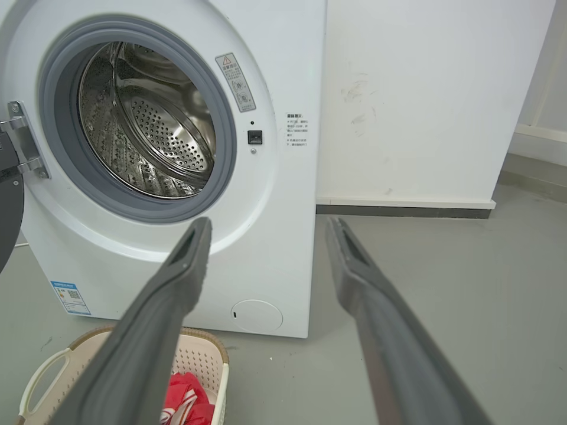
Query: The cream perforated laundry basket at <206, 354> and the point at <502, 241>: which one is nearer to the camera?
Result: The cream perforated laundry basket at <206, 354>
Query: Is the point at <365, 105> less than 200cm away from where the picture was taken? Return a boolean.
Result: True
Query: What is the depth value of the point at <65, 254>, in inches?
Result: ~23.2in
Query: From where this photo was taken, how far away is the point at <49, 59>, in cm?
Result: ~41.2cm
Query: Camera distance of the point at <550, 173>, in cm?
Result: ~131.1cm
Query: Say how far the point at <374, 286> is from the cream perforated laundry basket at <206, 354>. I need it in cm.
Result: ~54.5cm
